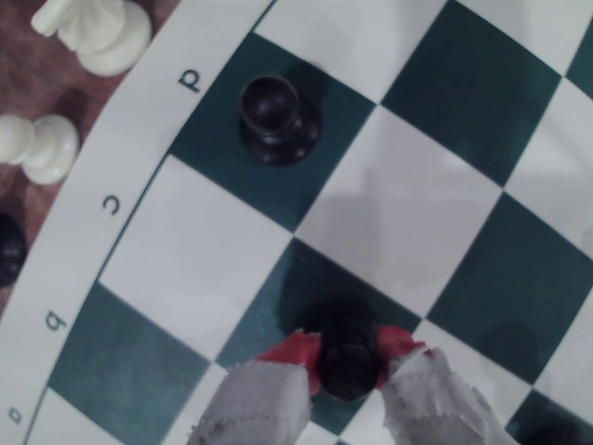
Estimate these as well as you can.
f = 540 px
Question: Can you tell how far the spot at pixel <23, 199> is from the camera? Answer in a sentence.
Answer: The spot at pixel <23, 199> lies at roughly 12.9 centimeters from the camera.

Question: Can you tell how far the spot at pixel <513, 171> is from the camera? Answer in a sentence.
Answer: The spot at pixel <513, 171> lies at roughly 12.2 centimeters from the camera.

Question: Can you tell how far the black pawn near <348, 363> is from the camera? Answer in a sentence.
Answer: The black pawn near <348, 363> lies at roughly 9.8 centimeters from the camera.

Question: Can you tell how far the chessboard near <201, 260> is from the camera? Answer in a sentence.
Answer: The chessboard near <201, 260> lies at roughly 12.6 centimeters from the camera.

